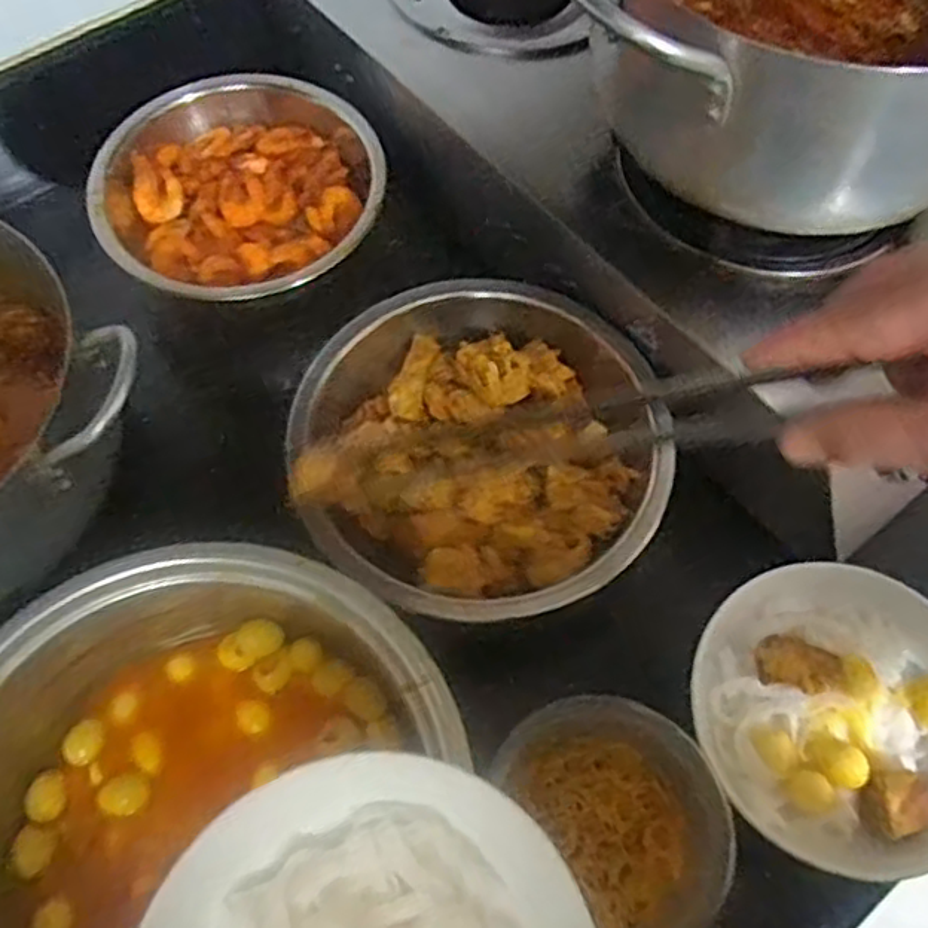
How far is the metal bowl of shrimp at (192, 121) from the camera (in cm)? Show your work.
Edges: (85, 187), (385, 187)
Real size ≈ 23.1 cm
Apparent size = 385 - 85 = 300 px
Focal length ≈ 840 px
Depth = focal length × real size / apparent size = 840 × 23.1 / 300 = 64.7 cm
